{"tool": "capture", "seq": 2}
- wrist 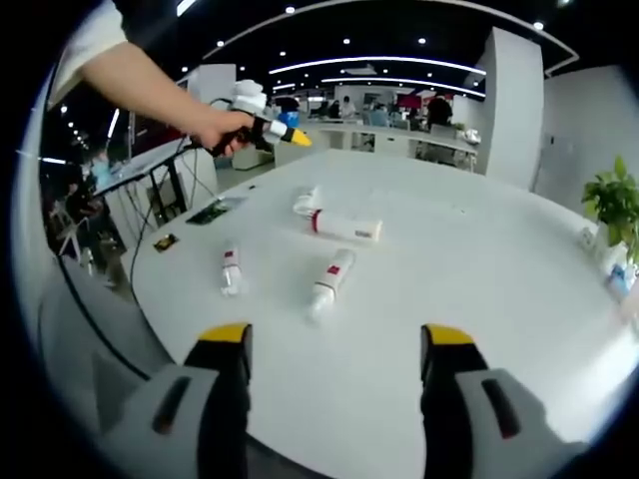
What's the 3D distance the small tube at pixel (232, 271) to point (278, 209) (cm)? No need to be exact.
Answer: 25 cm.
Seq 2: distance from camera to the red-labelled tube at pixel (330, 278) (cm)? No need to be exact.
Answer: 26 cm.
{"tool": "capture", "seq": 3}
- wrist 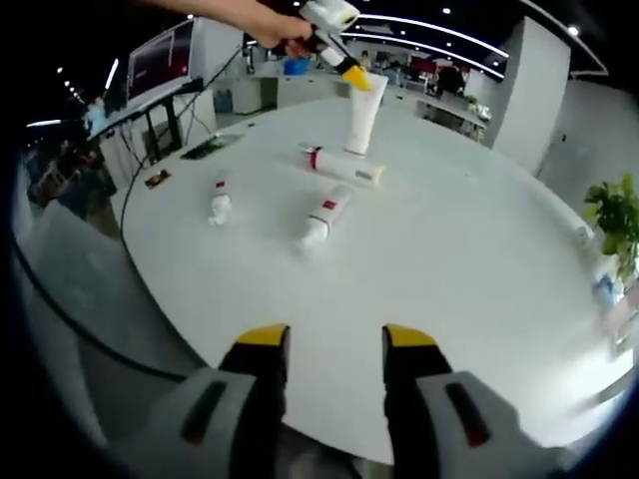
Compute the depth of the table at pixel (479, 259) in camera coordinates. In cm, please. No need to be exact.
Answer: 26 cm.
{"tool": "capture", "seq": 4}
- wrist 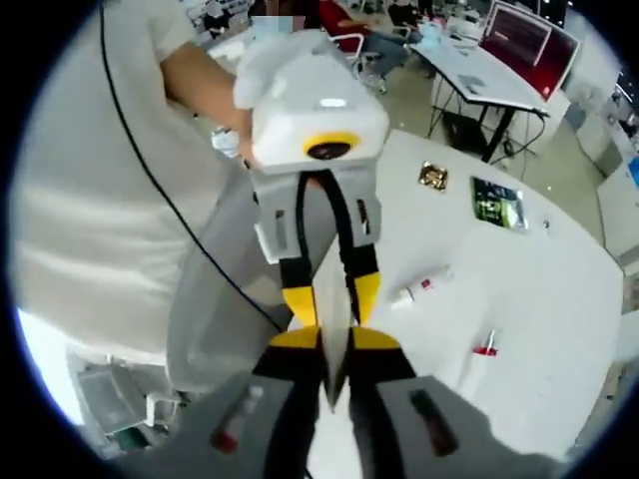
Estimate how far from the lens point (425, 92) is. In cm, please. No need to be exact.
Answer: 165 cm.
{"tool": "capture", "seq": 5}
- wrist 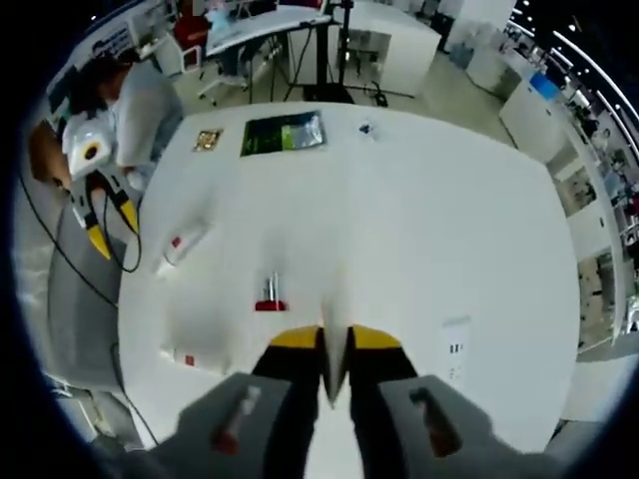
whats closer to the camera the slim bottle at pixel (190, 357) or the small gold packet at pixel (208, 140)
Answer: The slim bottle.
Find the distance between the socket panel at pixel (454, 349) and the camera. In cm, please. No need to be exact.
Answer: 24 cm.
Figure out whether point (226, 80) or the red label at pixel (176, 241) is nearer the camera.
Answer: The red label at pixel (176, 241).
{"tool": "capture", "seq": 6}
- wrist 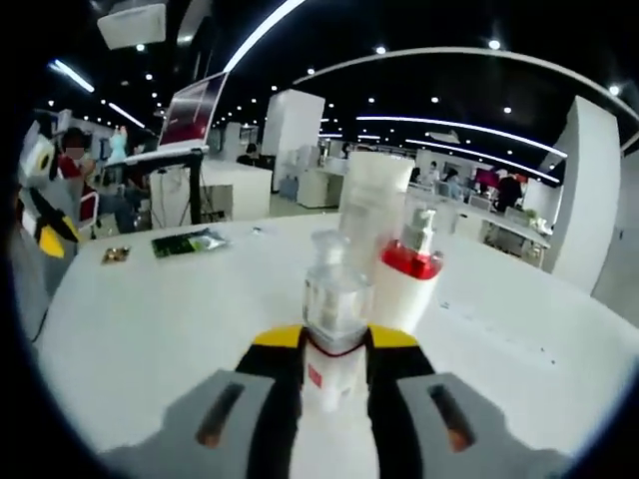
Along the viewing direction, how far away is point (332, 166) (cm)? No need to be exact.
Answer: 346 cm.
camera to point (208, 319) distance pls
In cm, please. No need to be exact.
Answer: 19 cm.
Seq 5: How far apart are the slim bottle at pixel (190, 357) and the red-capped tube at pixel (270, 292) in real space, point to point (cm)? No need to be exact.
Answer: 15 cm.
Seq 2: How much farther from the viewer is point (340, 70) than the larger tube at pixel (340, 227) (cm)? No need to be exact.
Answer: 407 cm.
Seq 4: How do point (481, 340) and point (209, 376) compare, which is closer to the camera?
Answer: Point (209, 376).
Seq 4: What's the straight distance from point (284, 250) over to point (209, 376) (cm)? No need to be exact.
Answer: 28 cm.
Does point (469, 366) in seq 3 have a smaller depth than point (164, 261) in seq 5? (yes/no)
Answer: Yes.
